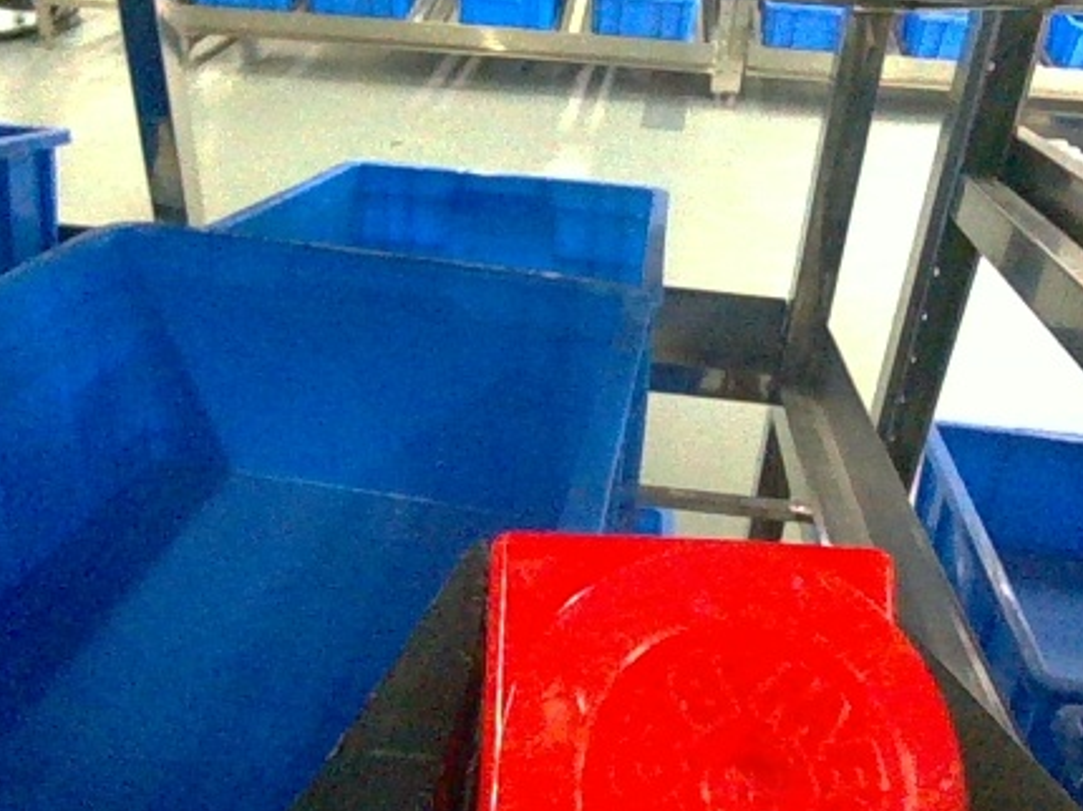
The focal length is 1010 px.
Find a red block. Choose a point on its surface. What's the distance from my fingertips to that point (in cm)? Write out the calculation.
Where the fingertips would meet: pixel (643, 582), depth: about 10.1 cm
Red block: pixel (708, 756), depth: about 6.5 cm
Forward = object depth - fingertip depth = 6.5 - 10.1 = -3.6 cm
Right of the fingertips: about 0.1 cm
Down from the fingertips: about 0.3 cm
Straight-line distance = sqrt(forward^2 + right^2 + down^2) = sqrt((-3.6)^2 + 0.1^2 + 0.3^2) = 3.6 cm
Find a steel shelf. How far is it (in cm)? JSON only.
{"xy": [844, 227], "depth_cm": 94.5}
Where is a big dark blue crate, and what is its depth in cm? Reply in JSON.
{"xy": [117, 532], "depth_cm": 58.1}
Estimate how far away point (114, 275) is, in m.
0.58
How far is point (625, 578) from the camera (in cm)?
7.5
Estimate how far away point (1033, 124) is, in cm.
94.0
